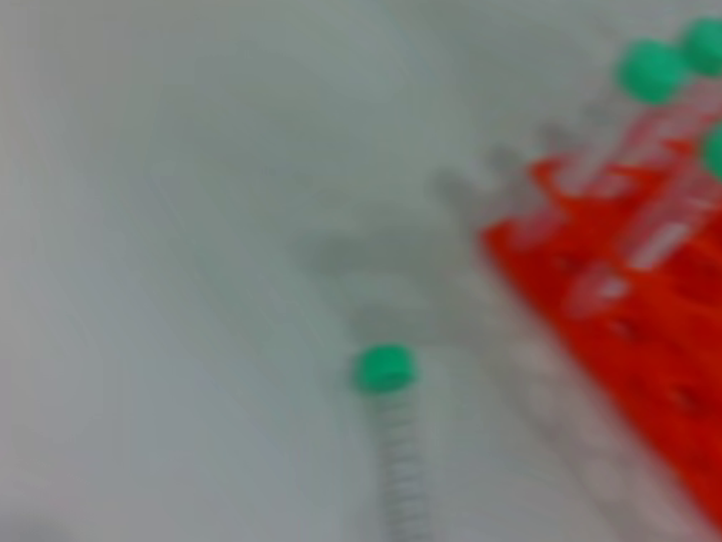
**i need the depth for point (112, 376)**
29.0 centimeters

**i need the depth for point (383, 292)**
34.4 centimeters

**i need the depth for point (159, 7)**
38.4 centimeters

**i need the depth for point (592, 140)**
31.5 centimeters

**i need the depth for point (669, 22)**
51.8 centimeters

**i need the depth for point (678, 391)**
36.0 centimeters

